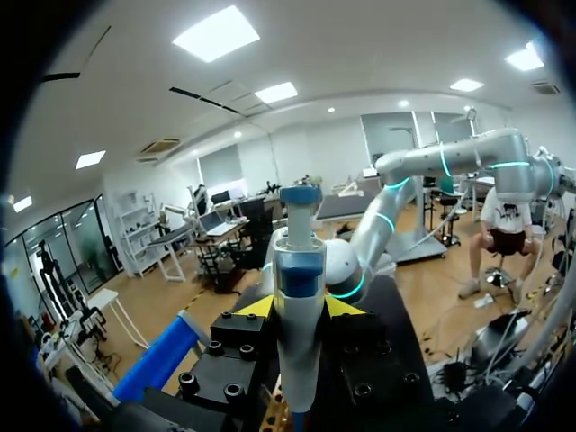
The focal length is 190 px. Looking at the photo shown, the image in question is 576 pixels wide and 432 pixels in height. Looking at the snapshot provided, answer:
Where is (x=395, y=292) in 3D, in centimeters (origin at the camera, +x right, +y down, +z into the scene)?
(37.9, 26.2, 63.6)

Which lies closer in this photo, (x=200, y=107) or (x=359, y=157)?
(x=200, y=107)

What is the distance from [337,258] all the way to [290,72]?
2681 mm

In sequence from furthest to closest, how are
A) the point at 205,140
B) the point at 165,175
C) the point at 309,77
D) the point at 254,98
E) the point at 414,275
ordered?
the point at 165,175 > the point at 205,140 > the point at 254,98 > the point at 309,77 > the point at 414,275

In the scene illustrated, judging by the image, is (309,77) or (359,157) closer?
(309,77)

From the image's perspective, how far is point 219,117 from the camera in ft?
9.795

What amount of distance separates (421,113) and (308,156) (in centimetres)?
376.8

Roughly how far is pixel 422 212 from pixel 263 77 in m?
2.778

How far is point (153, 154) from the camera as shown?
131.63 inches

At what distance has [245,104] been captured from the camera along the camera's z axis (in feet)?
9.176

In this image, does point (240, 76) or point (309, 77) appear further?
point (309, 77)

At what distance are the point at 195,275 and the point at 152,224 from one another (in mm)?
2198

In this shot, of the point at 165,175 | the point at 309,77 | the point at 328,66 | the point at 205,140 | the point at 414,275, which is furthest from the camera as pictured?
the point at 165,175

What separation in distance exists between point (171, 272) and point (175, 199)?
2.646 m

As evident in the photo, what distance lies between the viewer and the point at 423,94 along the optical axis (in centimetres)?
256.6

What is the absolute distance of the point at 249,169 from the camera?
550.5 centimetres

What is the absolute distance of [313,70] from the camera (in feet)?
6.579

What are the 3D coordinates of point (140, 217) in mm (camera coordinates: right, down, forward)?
(-3882, -190, 3577)

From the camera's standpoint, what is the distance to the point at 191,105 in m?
2.087

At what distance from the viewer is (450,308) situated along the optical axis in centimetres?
114.7

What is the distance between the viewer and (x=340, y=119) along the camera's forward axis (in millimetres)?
4569

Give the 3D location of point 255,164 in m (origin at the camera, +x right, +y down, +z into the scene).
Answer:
(-1.257, -1.815, 5.424)

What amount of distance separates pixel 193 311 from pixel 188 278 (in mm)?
1098
